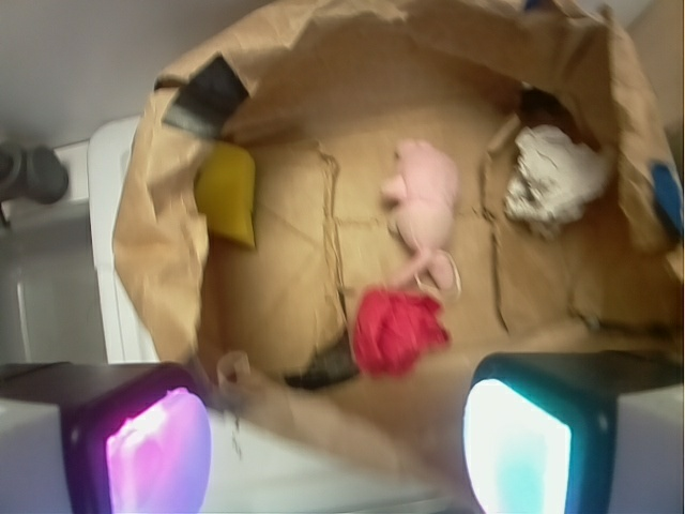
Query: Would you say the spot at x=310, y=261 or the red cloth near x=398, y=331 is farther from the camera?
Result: the spot at x=310, y=261
